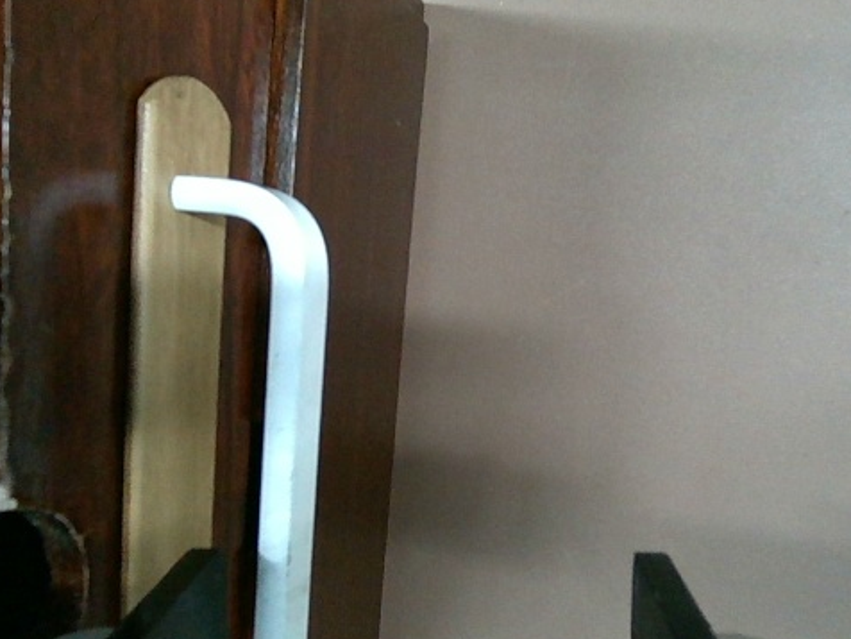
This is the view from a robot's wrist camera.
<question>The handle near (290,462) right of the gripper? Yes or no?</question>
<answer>No</answer>
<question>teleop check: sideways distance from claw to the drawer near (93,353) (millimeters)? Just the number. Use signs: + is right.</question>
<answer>-63</answer>
